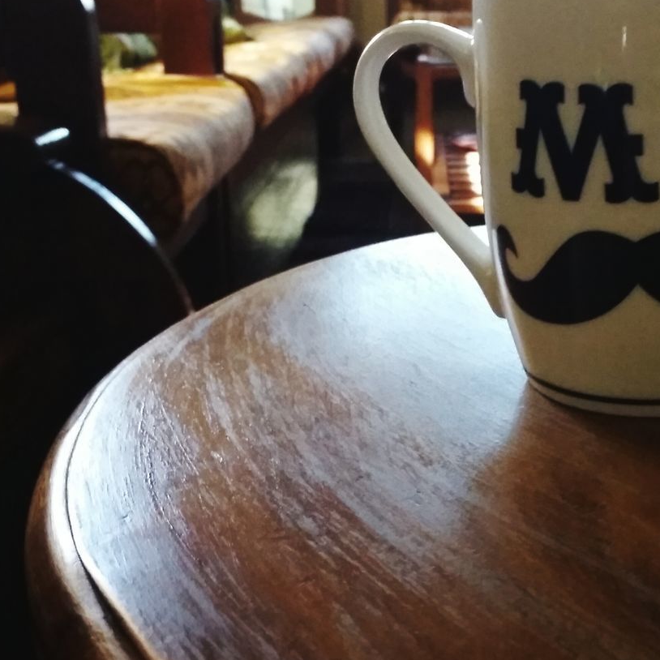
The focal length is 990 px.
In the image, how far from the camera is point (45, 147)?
2.57ft

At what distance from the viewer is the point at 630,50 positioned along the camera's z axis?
267mm

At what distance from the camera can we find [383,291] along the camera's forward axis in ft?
1.48

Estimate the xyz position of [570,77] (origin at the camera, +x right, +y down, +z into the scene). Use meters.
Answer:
(0.07, -0.07, 0.28)

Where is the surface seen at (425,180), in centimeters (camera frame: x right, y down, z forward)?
(3, -5, 35)

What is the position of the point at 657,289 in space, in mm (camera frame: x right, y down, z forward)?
(97, -12, 289)

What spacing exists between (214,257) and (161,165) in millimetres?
404

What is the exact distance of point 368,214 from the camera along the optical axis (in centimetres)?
236

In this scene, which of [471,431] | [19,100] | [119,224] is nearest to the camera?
[471,431]

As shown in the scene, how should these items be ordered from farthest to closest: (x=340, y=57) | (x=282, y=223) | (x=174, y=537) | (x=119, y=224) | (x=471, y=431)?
(x=340, y=57)
(x=282, y=223)
(x=119, y=224)
(x=471, y=431)
(x=174, y=537)

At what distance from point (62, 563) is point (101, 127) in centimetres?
80

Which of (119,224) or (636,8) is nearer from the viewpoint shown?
(636,8)

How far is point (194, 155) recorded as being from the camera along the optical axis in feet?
3.63

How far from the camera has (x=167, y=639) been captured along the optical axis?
0.71 feet

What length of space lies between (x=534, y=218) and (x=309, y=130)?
2413mm

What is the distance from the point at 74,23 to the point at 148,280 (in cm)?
31

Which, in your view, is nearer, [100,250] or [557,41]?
[557,41]

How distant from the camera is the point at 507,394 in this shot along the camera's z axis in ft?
1.10

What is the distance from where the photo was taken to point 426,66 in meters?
2.55

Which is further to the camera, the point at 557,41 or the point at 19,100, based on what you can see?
the point at 19,100

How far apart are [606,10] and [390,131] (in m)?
0.10

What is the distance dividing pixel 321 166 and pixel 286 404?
8.66 ft

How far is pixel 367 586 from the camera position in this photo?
23 cm
